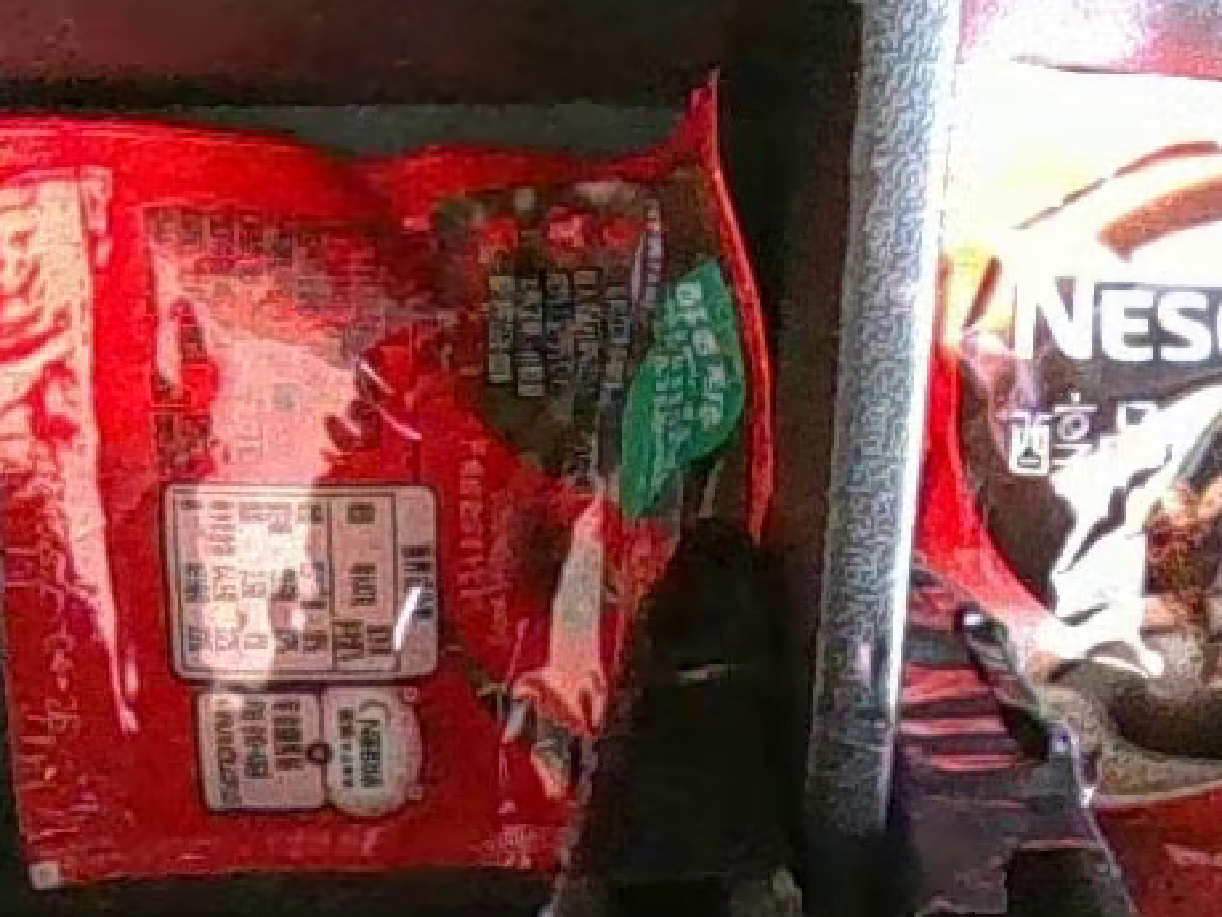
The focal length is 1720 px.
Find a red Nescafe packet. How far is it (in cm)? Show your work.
Location: (370, 381)
Opposite edges: (359, 159), (386, 871)
Apparent size = sqrt((386 - 359)^2 + (871 - 159)^2) = 713 px
Actual size: about 6.9 cm
Distance = focal length * actual size / apparent size = 1720 * 6.9 / 713 = 16.6 cm
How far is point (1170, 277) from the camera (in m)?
0.163
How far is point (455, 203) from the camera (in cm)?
16.1
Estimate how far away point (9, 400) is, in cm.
16.4
